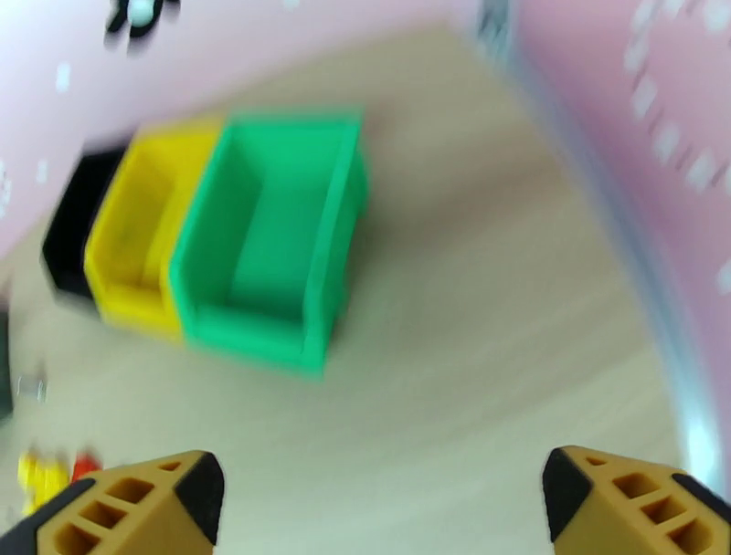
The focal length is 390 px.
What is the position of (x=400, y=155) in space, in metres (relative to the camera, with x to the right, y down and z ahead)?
(0.022, -0.120, 0.340)

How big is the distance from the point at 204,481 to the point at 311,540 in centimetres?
22.0

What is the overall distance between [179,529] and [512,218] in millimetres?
307

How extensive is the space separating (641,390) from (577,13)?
1.198 ft

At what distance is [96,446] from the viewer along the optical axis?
0.296 meters

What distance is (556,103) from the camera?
0.381 metres

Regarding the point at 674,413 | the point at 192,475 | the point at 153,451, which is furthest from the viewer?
the point at 153,451

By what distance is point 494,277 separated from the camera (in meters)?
0.290

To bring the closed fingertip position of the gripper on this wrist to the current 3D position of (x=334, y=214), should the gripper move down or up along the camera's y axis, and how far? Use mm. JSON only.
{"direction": "up", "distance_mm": 94}

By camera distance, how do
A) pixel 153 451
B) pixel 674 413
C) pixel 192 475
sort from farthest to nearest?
pixel 153 451 → pixel 674 413 → pixel 192 475

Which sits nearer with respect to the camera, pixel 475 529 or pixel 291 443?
pixel 475 529

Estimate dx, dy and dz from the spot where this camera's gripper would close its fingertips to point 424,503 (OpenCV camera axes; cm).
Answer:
(3.2, 10.8, 15.4)

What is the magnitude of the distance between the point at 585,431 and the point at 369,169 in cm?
28.7

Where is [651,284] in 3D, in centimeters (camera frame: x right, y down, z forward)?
(24.8, -0.2, 27.8)

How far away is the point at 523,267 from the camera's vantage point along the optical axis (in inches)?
11.36

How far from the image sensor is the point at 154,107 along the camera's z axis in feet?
1.316

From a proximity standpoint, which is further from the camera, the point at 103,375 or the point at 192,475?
the point at 103,375

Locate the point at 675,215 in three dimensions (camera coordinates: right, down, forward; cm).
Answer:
(28.3, -6.7, 27.1)

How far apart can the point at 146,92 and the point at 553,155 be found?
1.584ft

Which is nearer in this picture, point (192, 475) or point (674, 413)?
point (192, 475)

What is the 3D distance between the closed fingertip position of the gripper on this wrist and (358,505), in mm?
197

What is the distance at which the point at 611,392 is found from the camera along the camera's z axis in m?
0.244

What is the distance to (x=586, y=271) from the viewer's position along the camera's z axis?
0.913ft

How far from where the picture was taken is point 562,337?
0.873ft

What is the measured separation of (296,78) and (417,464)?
1.385 ft

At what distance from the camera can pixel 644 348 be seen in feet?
0.817

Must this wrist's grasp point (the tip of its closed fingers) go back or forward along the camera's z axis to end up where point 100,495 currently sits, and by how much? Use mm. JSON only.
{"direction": "back", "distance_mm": 34}
